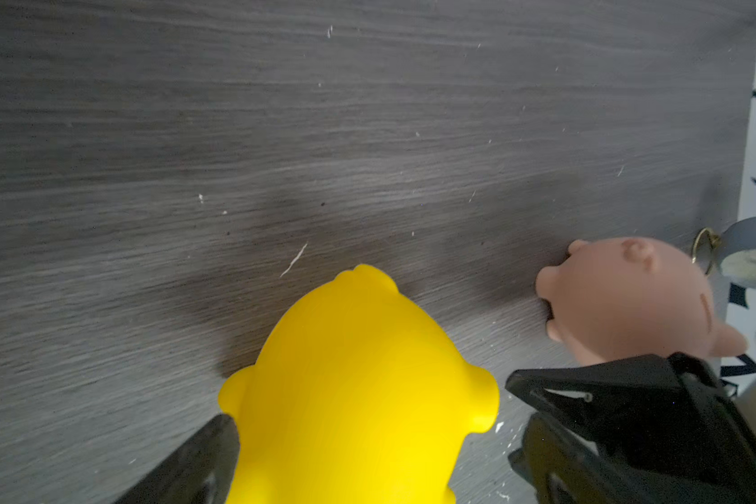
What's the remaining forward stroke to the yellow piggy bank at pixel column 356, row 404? approximately 0.7 cm
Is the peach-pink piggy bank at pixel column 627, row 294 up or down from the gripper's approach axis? down
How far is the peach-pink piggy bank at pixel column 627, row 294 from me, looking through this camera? approximately 21.6 cm
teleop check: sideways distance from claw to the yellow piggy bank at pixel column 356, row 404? left by 0.6 cm
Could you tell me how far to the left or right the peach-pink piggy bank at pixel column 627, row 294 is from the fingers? right by 18.0 cm
